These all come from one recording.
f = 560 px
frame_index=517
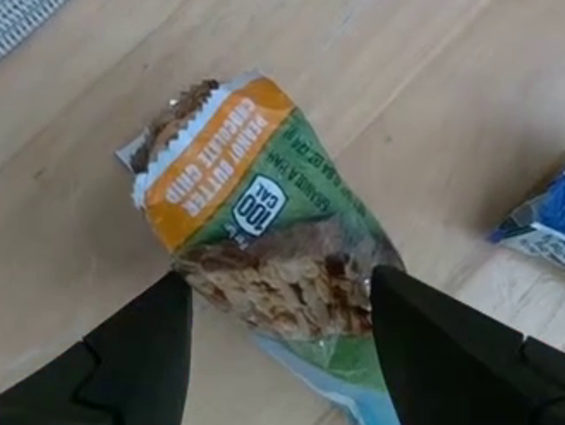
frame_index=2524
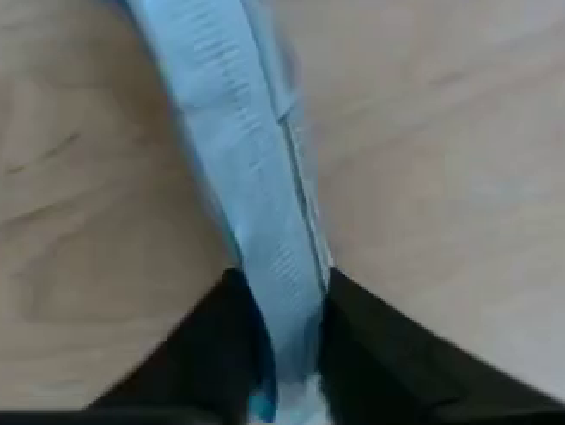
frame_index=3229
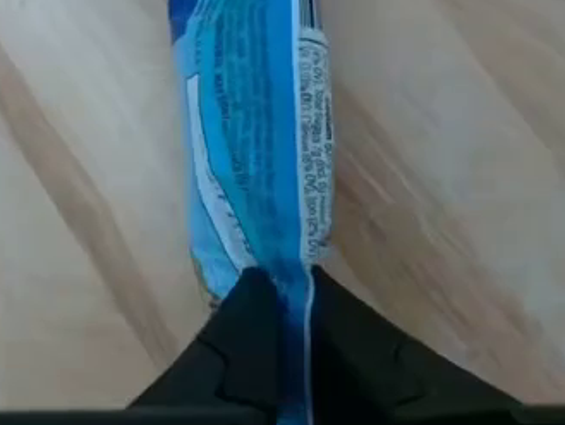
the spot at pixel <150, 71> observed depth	0.12 meters
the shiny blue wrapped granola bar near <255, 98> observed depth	0.09 meters
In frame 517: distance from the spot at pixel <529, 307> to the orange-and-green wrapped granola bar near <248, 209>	0.11 meters
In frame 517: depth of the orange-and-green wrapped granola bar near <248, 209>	0.10 meters
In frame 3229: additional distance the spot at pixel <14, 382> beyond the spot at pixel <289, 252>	0.03 meters
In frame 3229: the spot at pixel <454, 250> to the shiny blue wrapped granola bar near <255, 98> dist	0.05 meters
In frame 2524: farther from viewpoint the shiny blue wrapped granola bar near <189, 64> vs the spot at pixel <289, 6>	the spot at pixel <289, 6>
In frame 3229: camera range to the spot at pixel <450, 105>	0.12 meters
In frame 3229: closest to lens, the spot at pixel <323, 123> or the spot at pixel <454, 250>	the spot at pixel <323, 123>
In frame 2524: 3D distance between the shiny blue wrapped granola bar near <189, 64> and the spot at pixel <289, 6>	0.04 meters
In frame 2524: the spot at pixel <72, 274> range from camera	0.12 meters
